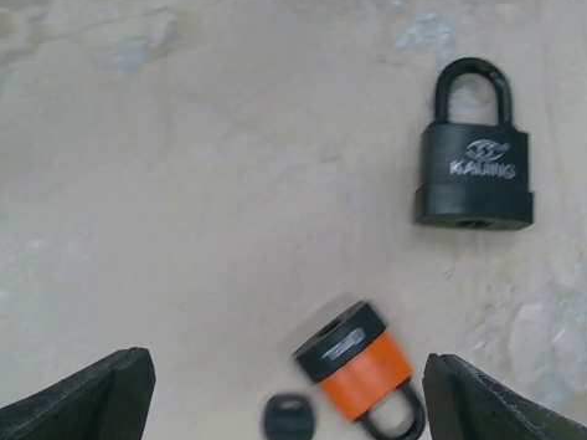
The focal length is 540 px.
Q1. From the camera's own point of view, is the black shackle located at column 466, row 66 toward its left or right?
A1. right

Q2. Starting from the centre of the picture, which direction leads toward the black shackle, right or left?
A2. right

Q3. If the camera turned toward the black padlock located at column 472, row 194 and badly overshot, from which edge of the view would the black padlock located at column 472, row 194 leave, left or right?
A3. left

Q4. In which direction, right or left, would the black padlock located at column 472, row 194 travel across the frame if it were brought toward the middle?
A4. left

